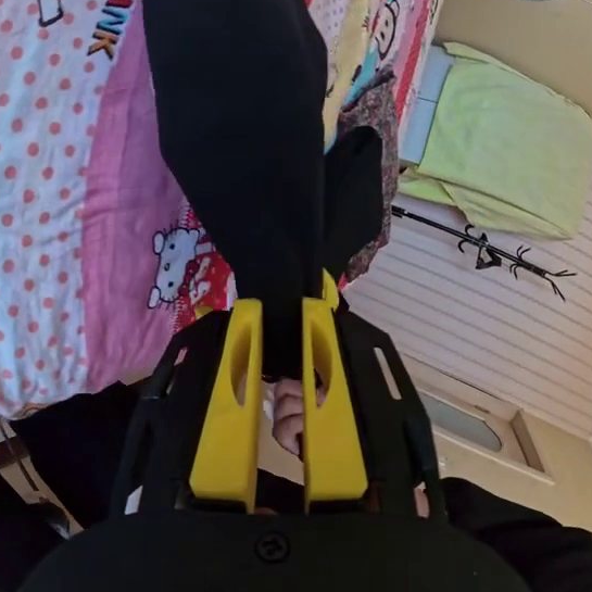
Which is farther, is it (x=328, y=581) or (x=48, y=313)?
(x=48, y=313)

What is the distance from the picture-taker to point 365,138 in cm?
58.1

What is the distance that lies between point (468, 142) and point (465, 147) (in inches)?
1.52

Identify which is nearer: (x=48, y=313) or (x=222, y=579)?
(x=222, y=579)

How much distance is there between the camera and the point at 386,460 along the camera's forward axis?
0.218 feet

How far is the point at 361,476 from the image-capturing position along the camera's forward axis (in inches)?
2.49

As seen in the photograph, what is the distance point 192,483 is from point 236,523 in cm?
1.7

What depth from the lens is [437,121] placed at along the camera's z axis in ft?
5.701

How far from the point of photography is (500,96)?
1.534 m

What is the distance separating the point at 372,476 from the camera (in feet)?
0.208

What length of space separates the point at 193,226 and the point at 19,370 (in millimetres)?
220

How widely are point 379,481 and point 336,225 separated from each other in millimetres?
575

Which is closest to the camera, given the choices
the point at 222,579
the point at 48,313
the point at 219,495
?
the point at 222,579

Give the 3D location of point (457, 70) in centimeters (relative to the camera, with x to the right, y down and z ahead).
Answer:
(108.1, -150.7, 156.7)

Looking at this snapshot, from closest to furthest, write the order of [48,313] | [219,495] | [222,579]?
[222,579] → [219,495] → [48,313]

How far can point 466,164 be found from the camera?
1789mm

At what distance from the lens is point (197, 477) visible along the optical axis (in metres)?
0.061

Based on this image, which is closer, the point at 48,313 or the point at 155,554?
the point at 155,554

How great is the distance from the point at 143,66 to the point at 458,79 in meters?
2.232

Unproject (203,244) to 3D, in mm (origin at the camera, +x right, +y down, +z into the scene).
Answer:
(-106, -59, 343)

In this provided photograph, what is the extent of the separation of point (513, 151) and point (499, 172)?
181 millimetres

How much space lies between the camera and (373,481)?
62 mm

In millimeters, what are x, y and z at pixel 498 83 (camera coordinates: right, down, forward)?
(1351, -1427, 1508)
